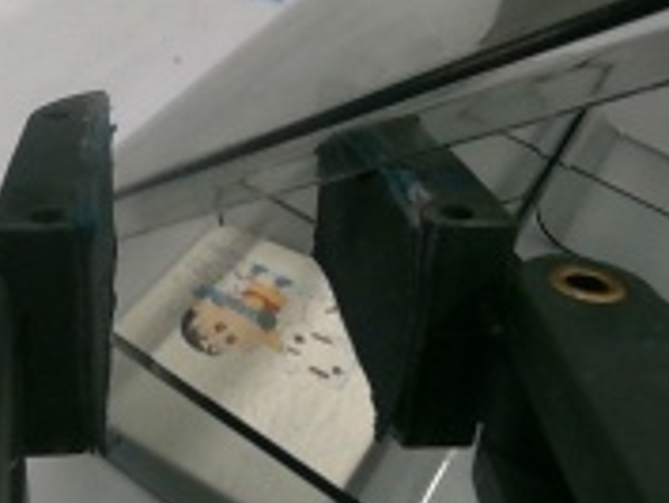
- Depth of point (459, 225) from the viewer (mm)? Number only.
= 84
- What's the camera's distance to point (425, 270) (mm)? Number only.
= 84
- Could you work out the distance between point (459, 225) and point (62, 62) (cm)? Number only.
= 18.4
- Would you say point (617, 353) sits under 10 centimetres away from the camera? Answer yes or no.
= yes
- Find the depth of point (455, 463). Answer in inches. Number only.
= 7.2
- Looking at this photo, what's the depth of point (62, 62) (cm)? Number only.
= 23.3
